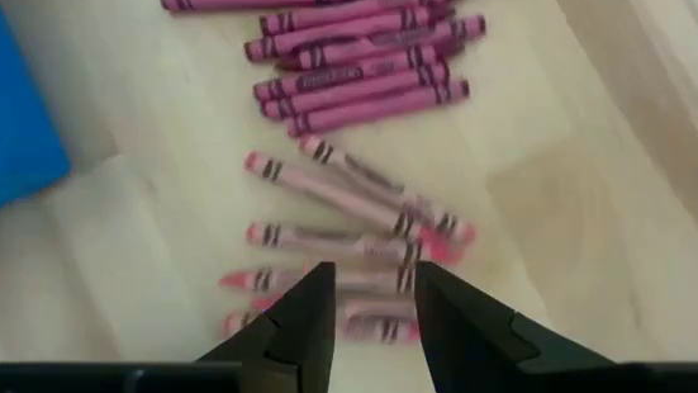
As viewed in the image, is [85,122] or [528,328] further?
[85,122]

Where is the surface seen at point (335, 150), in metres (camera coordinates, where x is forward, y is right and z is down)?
(0.181, -0.006, -0.020)

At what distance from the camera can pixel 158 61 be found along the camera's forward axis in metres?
0.183

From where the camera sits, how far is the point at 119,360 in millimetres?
180

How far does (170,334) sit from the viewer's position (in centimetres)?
18.0

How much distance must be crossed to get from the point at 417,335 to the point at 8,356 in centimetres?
18.5

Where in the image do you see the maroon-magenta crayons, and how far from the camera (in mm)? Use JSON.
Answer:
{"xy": [350, 83], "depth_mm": 175}

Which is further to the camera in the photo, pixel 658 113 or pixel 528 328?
pixel 658 113

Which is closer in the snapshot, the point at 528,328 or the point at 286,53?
the point at 528,328

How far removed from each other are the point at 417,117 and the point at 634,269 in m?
0.114

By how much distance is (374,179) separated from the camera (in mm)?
180

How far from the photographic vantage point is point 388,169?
180 millimetres

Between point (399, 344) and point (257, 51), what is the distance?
0.462 ft

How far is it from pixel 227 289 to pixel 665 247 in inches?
7.52

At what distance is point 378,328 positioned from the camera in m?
0.177

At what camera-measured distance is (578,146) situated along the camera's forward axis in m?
0.179

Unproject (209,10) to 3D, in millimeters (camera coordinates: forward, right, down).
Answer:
(183, -62, -83)

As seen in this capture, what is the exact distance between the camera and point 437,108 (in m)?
0.180
